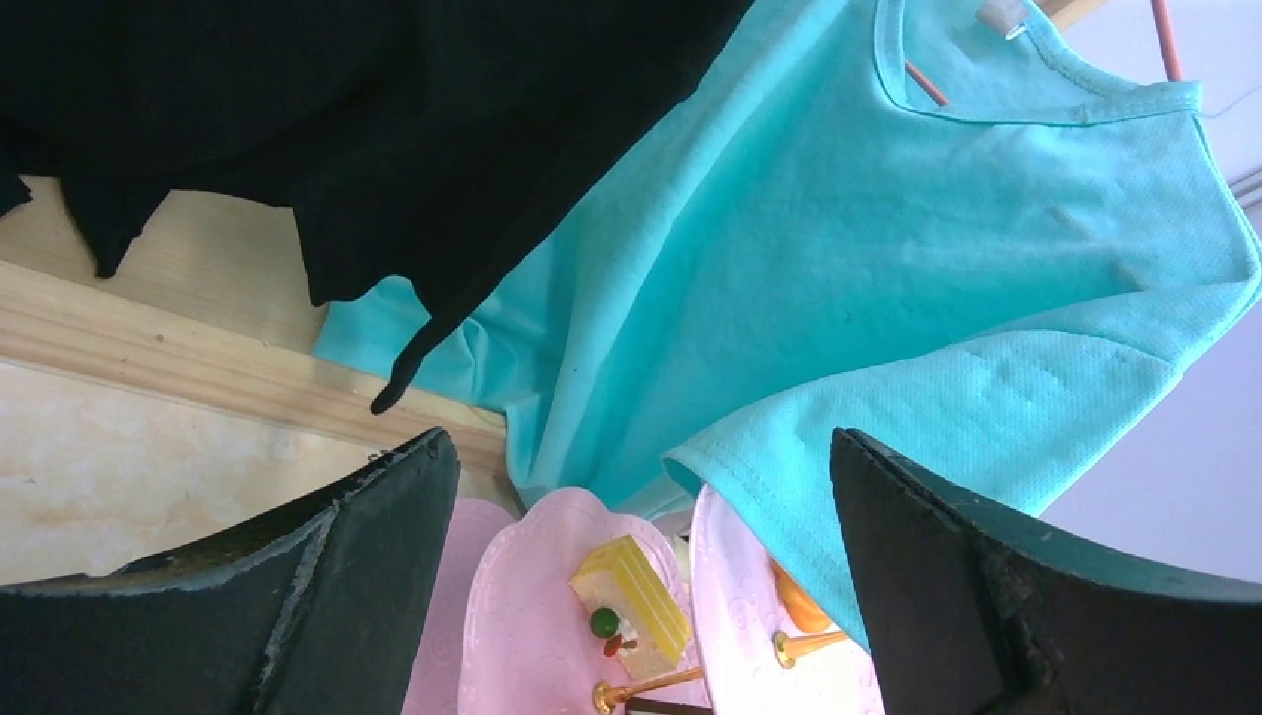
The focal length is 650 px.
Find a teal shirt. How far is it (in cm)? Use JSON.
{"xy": [948, 279], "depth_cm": 27.2}
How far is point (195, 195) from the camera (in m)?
0.379
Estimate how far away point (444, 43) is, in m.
0.240
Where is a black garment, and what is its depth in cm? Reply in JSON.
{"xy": [427, 119], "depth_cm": 26.0}
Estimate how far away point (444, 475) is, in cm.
13.8
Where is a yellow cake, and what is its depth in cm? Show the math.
Pixel: (615, 581)
Opposite edges: (595, 551), (673, 671)
Size in pixels = √((673 − 595)² + (671 − 551)²) = 143 px
True size ≈ 7.0 cm
Depth = focal length × true size / size in pixels = 650 × 7.0 / 143 = 31.8 cm
